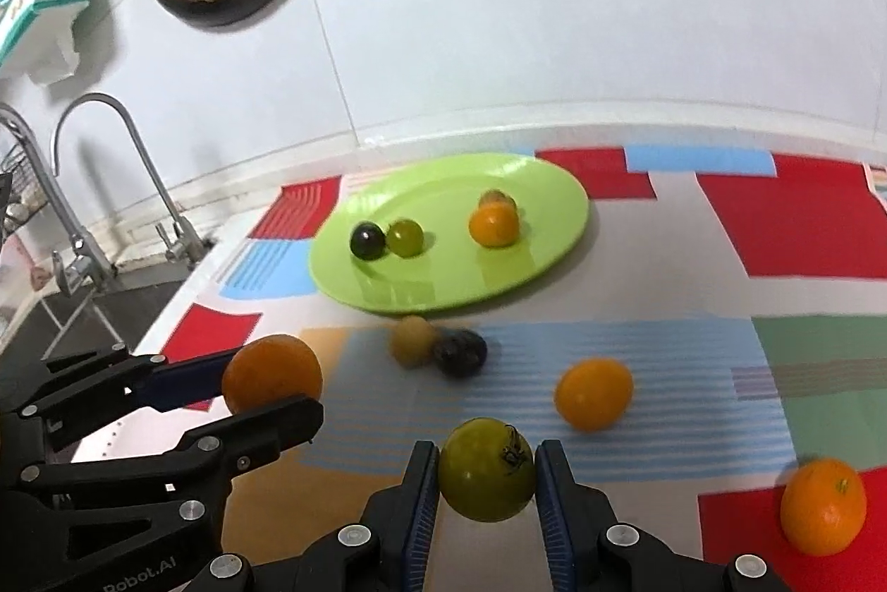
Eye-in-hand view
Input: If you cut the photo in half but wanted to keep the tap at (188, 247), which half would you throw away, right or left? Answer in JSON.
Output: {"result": "right"}
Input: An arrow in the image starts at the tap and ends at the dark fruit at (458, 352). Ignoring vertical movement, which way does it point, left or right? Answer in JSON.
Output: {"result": "right"}
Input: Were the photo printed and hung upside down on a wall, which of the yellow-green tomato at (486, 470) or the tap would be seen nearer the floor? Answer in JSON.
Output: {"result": "the tap"}
